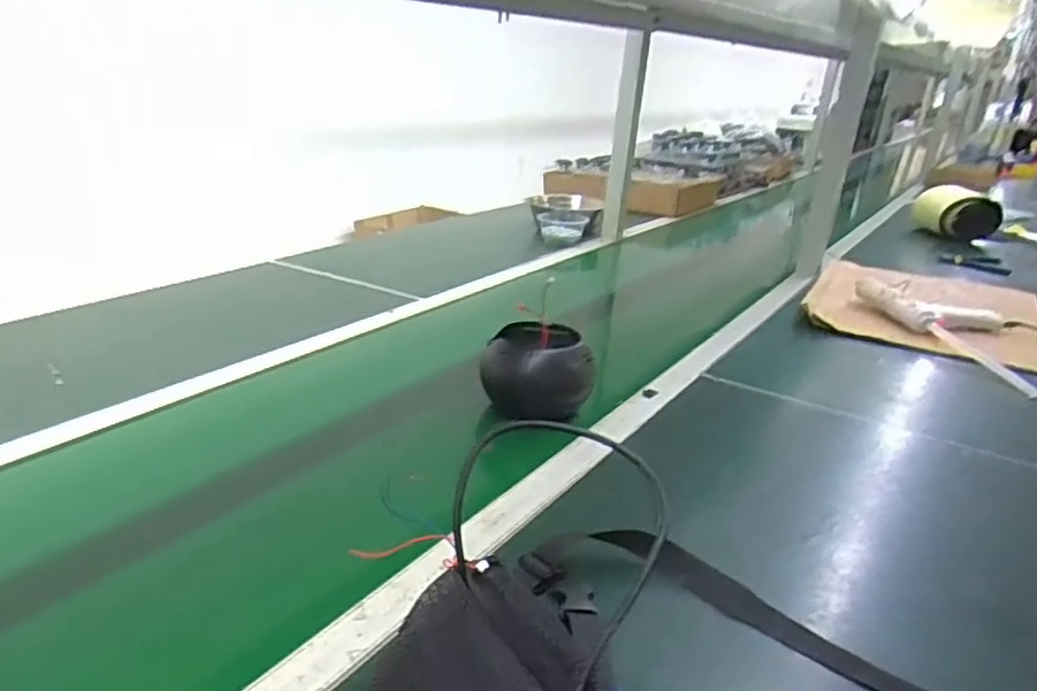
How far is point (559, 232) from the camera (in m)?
1.573
